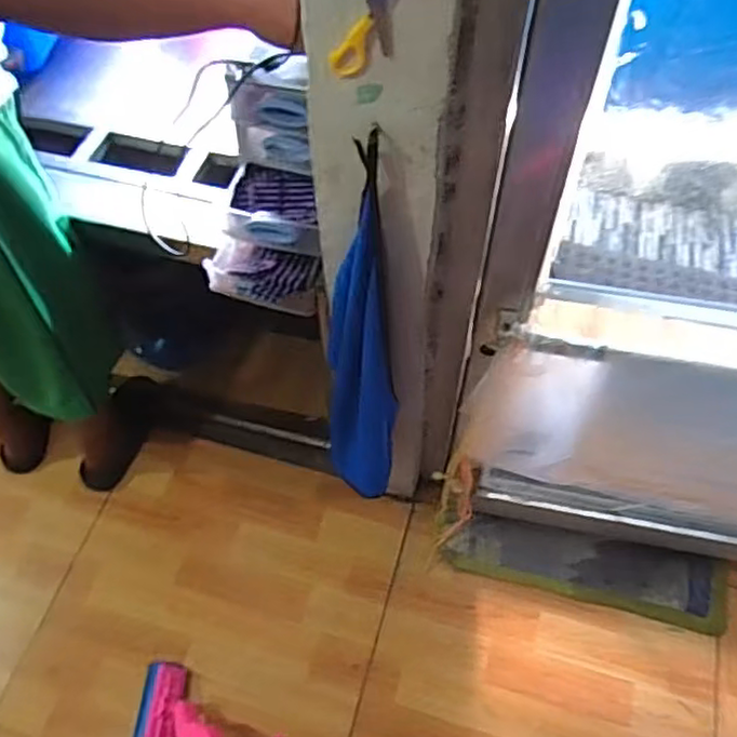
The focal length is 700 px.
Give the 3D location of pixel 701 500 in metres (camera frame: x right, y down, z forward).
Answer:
(0.531, 0.210, 1.114)

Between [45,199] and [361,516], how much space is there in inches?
33.77

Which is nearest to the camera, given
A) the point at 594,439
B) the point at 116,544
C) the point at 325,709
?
the point at 594,439

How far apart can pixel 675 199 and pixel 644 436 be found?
51.90 inches

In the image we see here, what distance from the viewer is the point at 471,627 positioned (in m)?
1.363

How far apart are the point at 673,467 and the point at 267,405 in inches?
36.61

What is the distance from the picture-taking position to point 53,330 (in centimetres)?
107.4

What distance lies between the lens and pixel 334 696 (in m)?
1.325

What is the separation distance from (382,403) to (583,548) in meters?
0.720

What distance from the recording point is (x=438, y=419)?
4.268 feet

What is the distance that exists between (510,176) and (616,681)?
42.18 inches

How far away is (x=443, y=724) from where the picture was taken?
4.211 feet

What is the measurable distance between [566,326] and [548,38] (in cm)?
81.6

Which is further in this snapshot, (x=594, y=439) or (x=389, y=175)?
(x=594, y=439)

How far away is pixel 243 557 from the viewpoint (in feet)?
4.738

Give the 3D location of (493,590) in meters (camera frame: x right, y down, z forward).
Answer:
(0.249, 0.442, 1.408)

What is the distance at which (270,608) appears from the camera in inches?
55.19

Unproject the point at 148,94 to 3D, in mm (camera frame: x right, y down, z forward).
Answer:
(-446, -556, 1406)

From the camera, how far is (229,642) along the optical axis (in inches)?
54.22

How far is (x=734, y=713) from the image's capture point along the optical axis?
133.3 cm

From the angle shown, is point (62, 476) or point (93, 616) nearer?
point (93, 616)

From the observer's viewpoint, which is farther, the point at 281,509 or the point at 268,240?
the point at 281,509

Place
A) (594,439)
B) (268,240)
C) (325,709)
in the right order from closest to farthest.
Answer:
(268,240)
(594,439)
(325,709)
